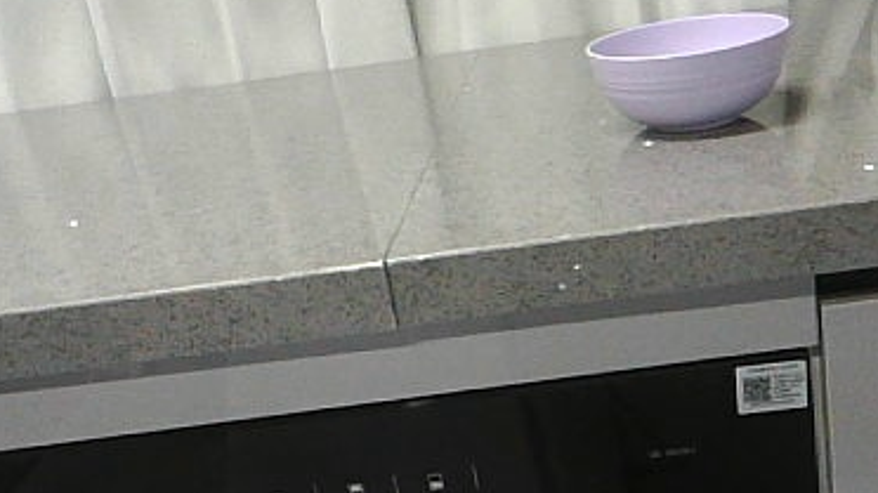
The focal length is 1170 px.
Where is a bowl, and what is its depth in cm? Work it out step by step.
Pixel: (680, 76)
Edges: (597, 84), (780, 64)
Size in pixels = sqrt((780 - 597)**2 + (84 - 64)**2) = 184 px
Actual size ~ 11.5 cm
Distance from the camera = focal length * actual size / size in pixels = 1170 * 11.5 / 184 = 73.1 cm
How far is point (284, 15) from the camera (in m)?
1.201
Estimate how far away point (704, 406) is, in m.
0.666
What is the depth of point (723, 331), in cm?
64.4
